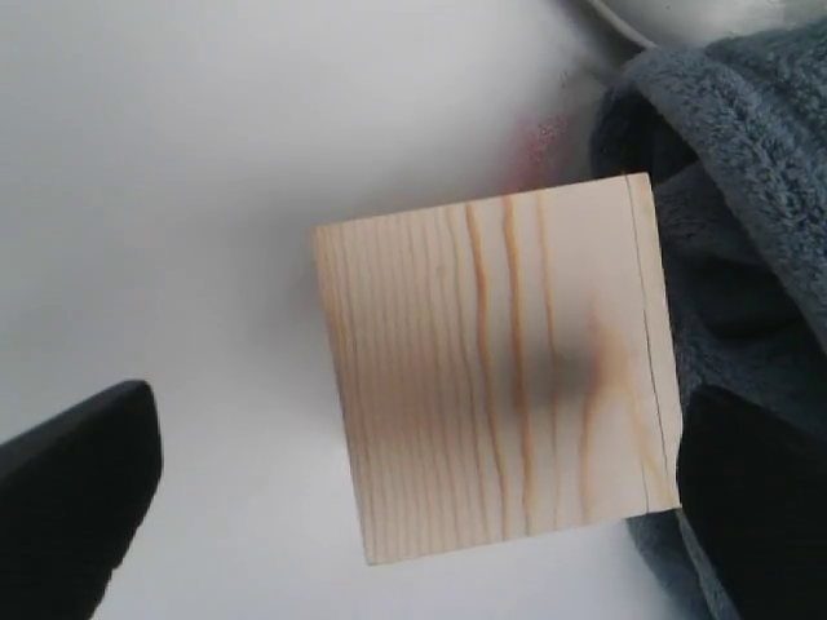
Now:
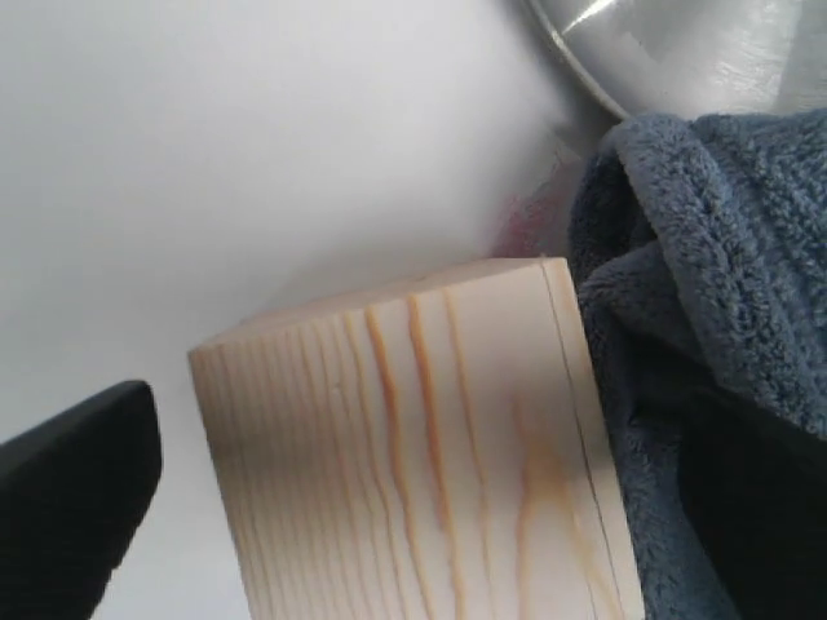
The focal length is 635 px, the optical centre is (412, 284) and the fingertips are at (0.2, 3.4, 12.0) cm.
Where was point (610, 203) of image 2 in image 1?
[627, 133]
